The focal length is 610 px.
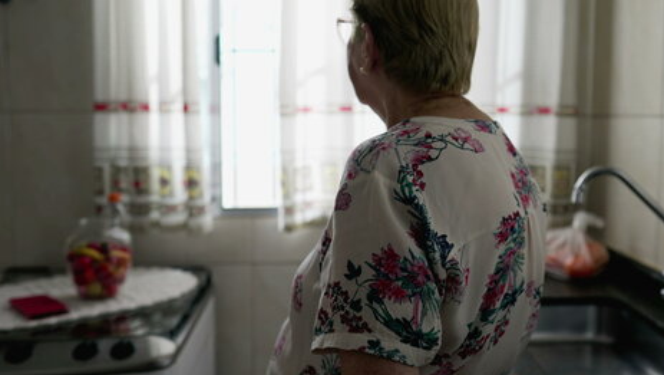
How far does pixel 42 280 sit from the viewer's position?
1729 millimetres

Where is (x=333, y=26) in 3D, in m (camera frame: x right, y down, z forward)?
(0.00, -0.45, 1.72)

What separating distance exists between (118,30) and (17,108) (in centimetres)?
38

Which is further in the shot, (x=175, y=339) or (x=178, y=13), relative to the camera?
(x=178, y=13)

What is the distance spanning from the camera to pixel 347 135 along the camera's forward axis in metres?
1.76

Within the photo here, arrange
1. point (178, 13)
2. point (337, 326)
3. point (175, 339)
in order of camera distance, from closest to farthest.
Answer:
point (337, 326)
point (175, 339)
point (178, 13)

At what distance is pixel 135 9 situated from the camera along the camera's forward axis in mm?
1726

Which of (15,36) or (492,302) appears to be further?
(15,36)

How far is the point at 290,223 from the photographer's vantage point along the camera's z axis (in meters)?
1.76

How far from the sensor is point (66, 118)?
72.2 inches

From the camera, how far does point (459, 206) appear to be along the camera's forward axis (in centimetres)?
69

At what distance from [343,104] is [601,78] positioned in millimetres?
782

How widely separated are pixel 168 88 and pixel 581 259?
1214 mm

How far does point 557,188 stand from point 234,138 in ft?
3.18

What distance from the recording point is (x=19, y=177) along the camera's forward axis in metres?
1.86

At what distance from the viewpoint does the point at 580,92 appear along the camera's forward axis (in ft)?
5.93

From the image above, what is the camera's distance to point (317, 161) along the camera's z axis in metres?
1.77

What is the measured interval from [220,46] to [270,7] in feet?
0.65

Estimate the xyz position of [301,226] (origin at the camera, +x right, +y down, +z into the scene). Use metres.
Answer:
(-0.08, 0.11, 1.77)

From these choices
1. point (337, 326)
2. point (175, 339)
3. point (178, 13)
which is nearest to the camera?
point (337, 326)

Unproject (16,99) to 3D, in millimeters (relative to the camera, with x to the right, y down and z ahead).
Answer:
(-902, -253, 1825)

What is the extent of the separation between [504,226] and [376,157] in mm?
178

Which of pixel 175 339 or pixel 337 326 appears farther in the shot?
pixel 175 339
